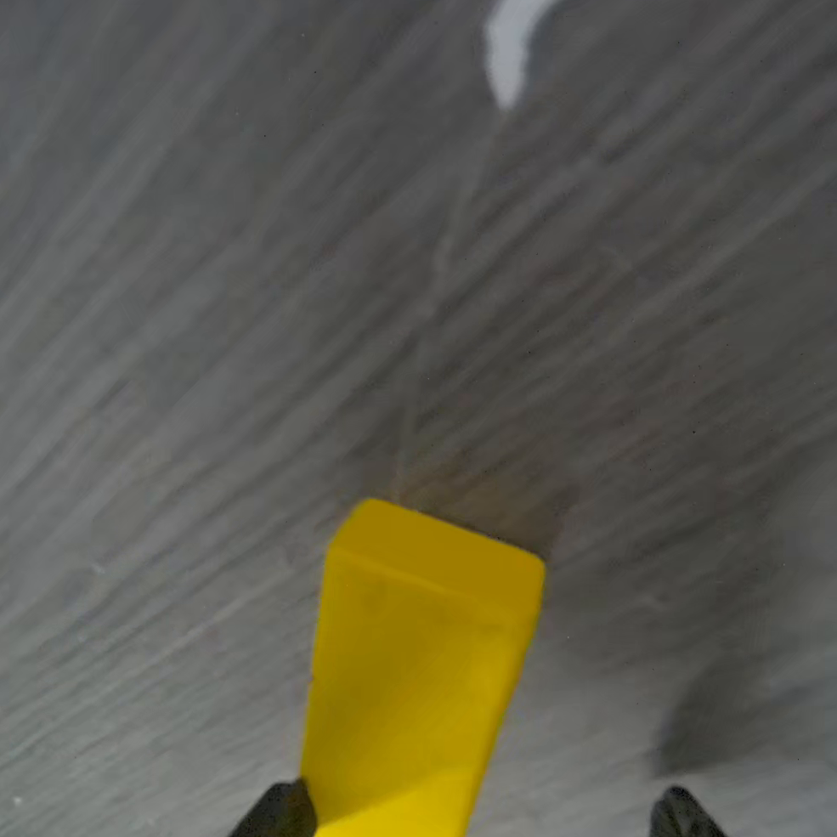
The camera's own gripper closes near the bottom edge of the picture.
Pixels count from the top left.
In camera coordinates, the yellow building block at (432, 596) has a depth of 7.2 centimetres.
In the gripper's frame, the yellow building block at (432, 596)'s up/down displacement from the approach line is 4.4 centimetres up.
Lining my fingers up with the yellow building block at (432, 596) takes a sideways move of 1.0 centimetres left.
